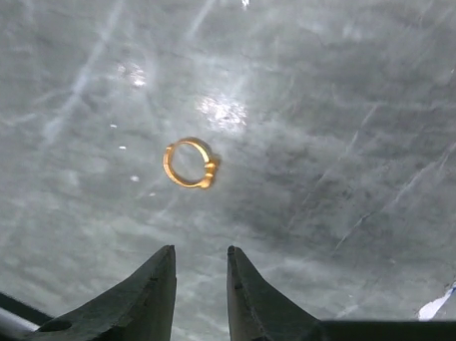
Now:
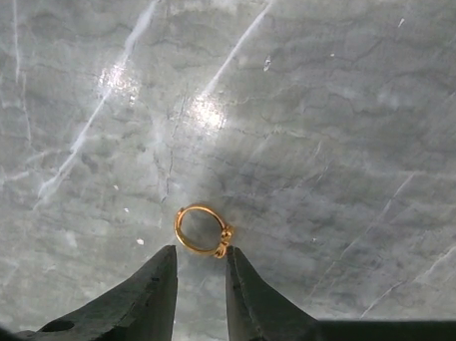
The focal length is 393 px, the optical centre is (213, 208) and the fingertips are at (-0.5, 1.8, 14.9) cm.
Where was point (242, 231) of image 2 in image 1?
[225, 165]
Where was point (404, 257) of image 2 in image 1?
[372, 187]
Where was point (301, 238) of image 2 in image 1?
[279, 171]
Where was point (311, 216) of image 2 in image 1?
[287, 149]
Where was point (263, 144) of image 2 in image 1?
[243, 79]
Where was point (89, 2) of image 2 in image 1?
out of view
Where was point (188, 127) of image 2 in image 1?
[176, 65]
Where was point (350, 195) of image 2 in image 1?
[321, 127]
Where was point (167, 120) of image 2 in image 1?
[158, 59]
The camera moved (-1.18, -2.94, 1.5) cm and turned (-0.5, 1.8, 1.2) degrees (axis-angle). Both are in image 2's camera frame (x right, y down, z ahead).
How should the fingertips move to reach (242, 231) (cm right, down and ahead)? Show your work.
In image 1: (225, 165)
Lens distortion: small
With the camera's turn undone = (225, 165) rotated by (0.5, -1.8, -1.2) degrees = (212, 161)
Disparity in y = 161 - 231 = -70 px
Pixels from centre = 161 - 208 = -47 px
Depth = (focal length * move down - pixels from centre * move ahead) / disparity = (393 * (-2.94) - (-47) * 1.5) / (-70) = (-1155.42 - (-70.5)) / (-70) = -1084.92 / (-70) = 15.5 cm
Right of the camera = (x - centre x) * depth / focal length = (242 - 213) * 15.5 / 393 = 1.1 cm
Down from the camera = (y - centre y) * depth / focal length = (231 - 208) * 15.5 / 393 = 0.9 cm
From the fingertips = (right, down, depth) - fingertips = (1.1, 0.9, 15.5) - (-0.5, 1.8, 14.9) = (1.6, -0.9, 0.6) cm
Between the fingers? maybe
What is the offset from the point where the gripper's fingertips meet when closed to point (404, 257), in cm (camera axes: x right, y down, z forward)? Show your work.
In image 1: (372, 187)
Lens distortion: small
With the camera's turn undone = (372, 187) rotated by (0.5, -1.8, -1.2) degrees = (357, 181)
Disparity in y = 181 - 257 = -76 px
Pixels from centre = 181 - 208 = -27 px
Depth = (focal length * move down - pixels from centre * move ahead) / disparity = (393 * (-2.94) - (-27) * 1.5) / (-76) = (-1155.42 - (-40.5)) / (-76) = -1114.92 / (-76) = 14.7 cm
Right of the camera = (x - centre x) * depth / focal length = (404 - 213) * 14.7 / 393 = 7.1 cm
Down from the camera = (y - centre y) * depth / focal length = (257 - 208) * 14.7 / 393 = 1.8 cm
From the fingertips = (right, down, depth) - fingertips = (7.1, 1.8, 14.7) - (-0.5, 1.8, 14.9) = (7.6, 0.0, -0.2) cm
Between the fingers? no
